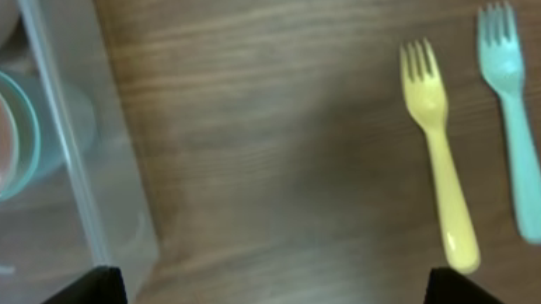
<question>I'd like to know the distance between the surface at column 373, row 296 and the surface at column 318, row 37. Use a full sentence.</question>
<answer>Measured point to point, the surface at column 373, row 296 and the surface at column 318, row 37 are 19.0 centimetres apart.</answer>
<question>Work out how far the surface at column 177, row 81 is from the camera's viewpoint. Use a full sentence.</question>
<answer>The photo places the surface at column 177, row 81 at a depth of 32.1 centimetres.</answer>
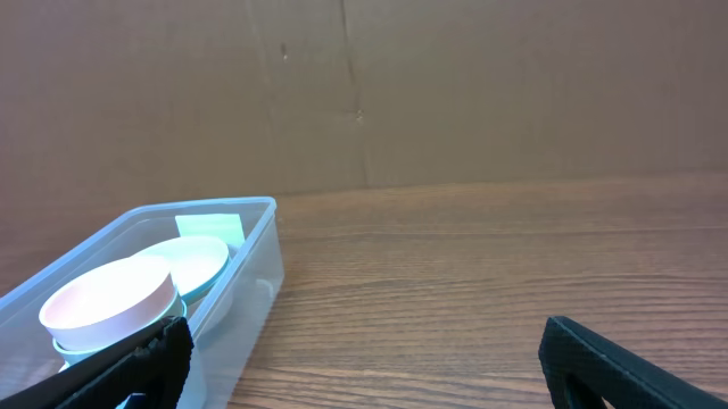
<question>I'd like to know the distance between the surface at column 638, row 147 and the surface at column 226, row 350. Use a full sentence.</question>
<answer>Measured point to point, the surface at column 638, row 147 and the surface at column 226, row 350 are 61.4 centimetres apart.</answer>
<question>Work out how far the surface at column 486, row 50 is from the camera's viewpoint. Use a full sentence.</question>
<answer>The photo places the surface at column 486, row 50 at a depth of 51.9 centimetres.</answer>
